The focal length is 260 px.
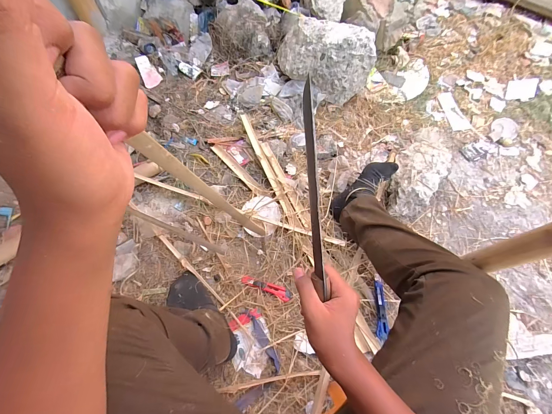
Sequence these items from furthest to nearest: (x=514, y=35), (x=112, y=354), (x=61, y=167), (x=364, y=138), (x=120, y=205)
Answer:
(x=514, y=35), (x=364, y=138), (x=112, y=354), (x=120, y=205), (x=61, y=167)

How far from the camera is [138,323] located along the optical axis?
0.28 m

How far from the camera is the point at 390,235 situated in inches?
23.69

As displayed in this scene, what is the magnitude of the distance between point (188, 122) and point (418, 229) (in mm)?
852

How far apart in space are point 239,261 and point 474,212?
31.43 inches

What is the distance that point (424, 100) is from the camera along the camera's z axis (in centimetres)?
104.4

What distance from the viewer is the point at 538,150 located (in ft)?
3.16

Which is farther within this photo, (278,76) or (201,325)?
(278,76)

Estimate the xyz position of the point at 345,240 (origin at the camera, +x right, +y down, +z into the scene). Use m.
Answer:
(0.202, 0.097, 0.749)

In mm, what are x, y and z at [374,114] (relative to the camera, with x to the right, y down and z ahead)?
(383, -359, 1003)

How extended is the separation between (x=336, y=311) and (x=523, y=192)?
0.98 meters

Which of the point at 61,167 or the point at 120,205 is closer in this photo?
the point at 61,167

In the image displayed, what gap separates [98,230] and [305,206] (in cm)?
68.8

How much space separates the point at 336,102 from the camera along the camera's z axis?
39.59 inches

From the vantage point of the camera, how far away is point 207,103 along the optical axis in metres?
0.97

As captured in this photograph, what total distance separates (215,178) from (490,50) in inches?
52.93

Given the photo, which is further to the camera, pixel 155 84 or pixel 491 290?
pixel 155 84

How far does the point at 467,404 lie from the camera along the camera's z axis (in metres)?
0.33

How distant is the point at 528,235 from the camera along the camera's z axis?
37.8cm

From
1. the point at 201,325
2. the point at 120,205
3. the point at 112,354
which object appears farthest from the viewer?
the point at 201,325

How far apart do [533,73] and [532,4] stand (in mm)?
365

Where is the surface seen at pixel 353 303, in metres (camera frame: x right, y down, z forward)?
(0.098, 0.123, 0.327)

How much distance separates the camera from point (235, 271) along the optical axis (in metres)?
0.73
